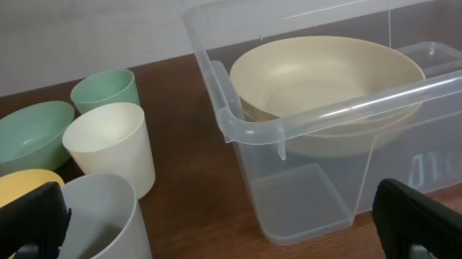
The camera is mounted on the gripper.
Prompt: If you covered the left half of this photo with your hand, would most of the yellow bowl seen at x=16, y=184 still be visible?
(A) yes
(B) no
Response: B

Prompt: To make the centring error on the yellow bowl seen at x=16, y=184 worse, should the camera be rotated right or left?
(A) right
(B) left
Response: A

